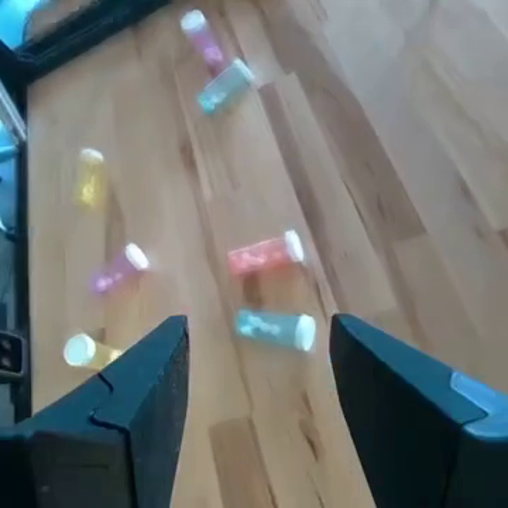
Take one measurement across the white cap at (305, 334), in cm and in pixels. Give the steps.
True span ≈ 2.8 cm
Endpoints: (305, 315), (305, 350)
Apparent span = 350 - 315 = 35 px
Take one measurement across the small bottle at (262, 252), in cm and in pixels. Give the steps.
True span ≈ 7.0 cm
Endpoints: (228, 261), (301, 244)
Apparent span = √((301 - 228)² + (261 - 244)²) = 75 px
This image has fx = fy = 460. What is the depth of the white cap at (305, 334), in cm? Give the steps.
Depth = focal length × true span / apparent span = 460 × 2.8 / 35 = 36.8 cm
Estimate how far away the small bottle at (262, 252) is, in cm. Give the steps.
Depth = focal length × true span / apparent span = 460 × 7.0 / 75 = 42.9 cm
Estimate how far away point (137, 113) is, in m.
0.560
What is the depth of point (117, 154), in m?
0.546
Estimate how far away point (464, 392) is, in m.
0.068
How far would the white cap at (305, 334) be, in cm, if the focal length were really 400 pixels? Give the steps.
Depth = focal length × true span / apparent span = 400 × 2.8 / 35 = 32.0 cm
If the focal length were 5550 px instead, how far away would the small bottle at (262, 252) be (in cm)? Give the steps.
Depth = focal length × true span / apparent span = 5550 × 7.0 / 75 = 518.0 cm
